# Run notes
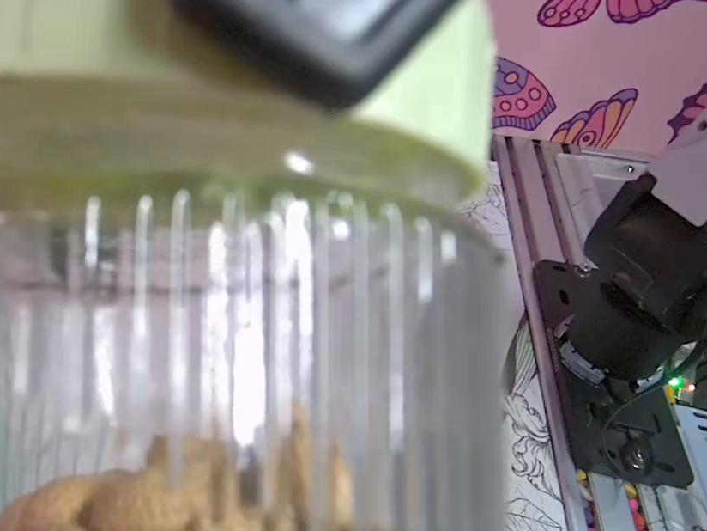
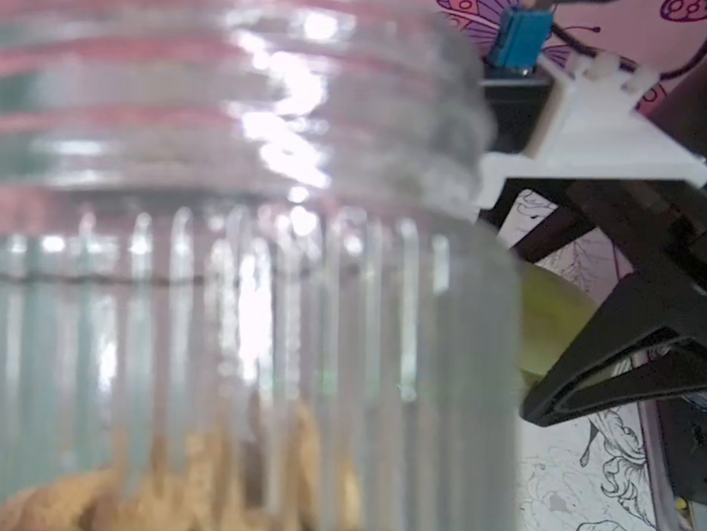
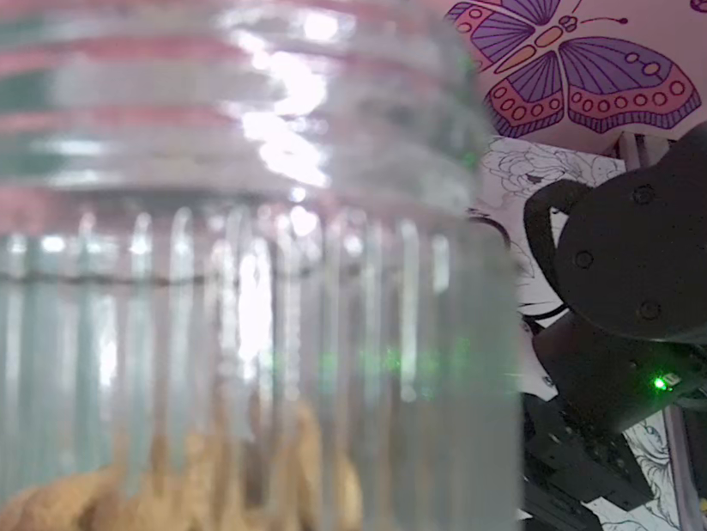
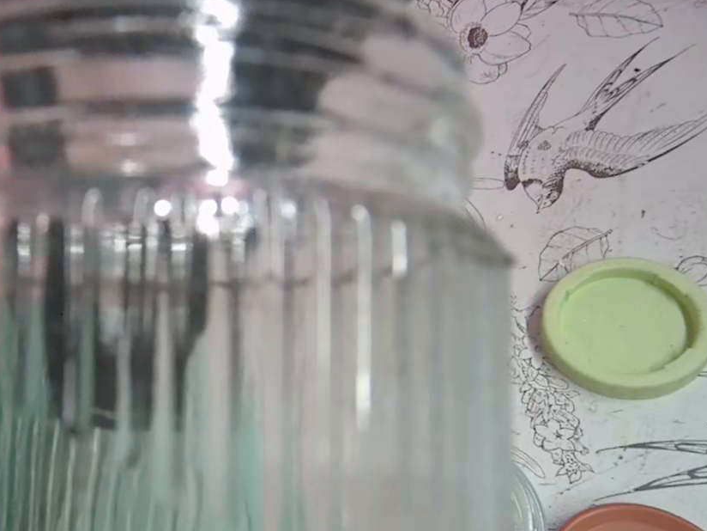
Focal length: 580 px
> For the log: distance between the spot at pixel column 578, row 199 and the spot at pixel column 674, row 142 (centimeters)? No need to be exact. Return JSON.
{"answer_cm": 6}
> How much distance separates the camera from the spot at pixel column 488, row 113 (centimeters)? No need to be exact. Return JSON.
{"answer_cm": 52}
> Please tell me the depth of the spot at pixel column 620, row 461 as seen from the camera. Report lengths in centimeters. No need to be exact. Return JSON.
{"answer_cm": 38}
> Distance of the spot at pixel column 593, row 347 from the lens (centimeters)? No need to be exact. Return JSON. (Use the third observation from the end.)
{"answer_cm": 26}
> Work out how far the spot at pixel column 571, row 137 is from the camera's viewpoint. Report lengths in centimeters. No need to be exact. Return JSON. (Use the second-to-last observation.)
{"answer_cm": 78}
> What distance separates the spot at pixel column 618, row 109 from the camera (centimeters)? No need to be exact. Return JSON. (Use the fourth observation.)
{"answer_cm": 50}
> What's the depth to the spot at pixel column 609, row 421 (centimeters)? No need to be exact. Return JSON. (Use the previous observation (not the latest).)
{"answer_cm": 33}
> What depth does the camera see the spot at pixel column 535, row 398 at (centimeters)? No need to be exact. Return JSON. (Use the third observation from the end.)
{"answer_cm": 29}
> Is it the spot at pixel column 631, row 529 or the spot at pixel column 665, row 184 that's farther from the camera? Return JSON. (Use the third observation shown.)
{"answer": "spot at pixel column 631, row 529"}
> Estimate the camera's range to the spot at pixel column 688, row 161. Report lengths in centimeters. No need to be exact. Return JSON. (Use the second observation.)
{"answer_cm": 23}
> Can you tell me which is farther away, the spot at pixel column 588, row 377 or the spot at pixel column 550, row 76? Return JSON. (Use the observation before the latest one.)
{"answer": "spot at pixel column 550, row 76"}
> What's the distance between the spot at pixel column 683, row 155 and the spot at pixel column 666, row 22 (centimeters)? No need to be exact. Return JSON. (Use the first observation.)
{"answer_cm": 37}
